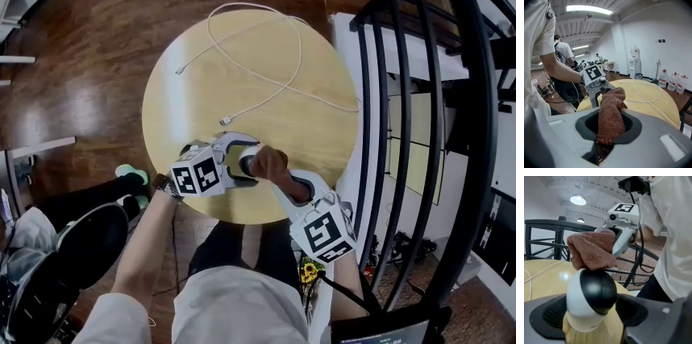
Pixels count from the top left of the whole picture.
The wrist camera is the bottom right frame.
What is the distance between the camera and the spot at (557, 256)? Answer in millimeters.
Approx. 1175 millimeters

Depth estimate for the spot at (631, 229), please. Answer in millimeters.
Approx. 152 millimeters

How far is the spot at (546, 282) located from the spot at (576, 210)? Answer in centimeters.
Approx. 530.3 centimeters

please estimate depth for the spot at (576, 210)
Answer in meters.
Approx. 3.363 meters

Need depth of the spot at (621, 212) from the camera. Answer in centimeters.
Approx. 15.5 centimeters

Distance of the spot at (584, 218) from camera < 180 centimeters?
No

